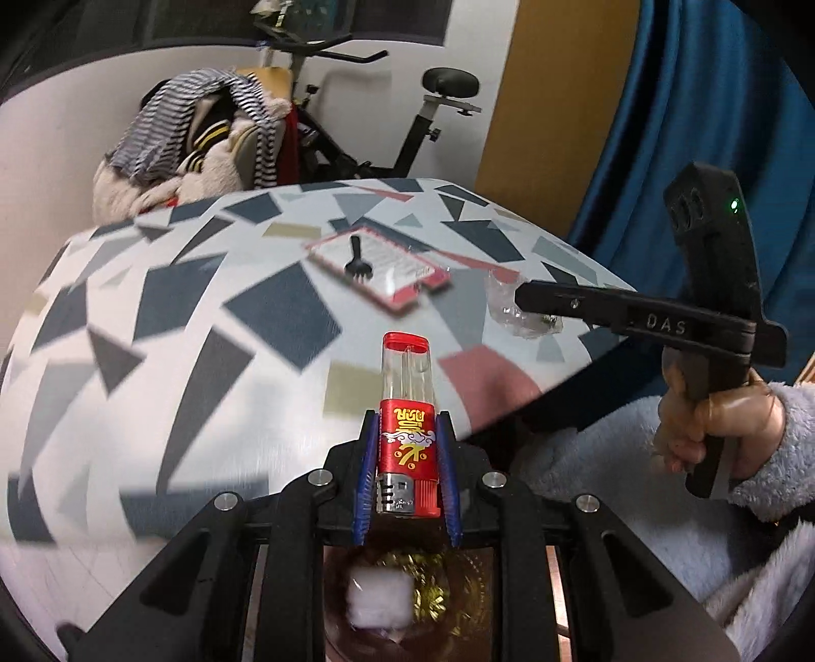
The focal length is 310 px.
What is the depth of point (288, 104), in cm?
69.6
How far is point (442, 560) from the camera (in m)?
0.453
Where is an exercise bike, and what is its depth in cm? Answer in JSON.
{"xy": [324, 162], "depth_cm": 110.9}
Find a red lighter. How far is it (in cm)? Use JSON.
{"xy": [406, 467], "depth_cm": 10.2}
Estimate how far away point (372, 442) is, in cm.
10.0
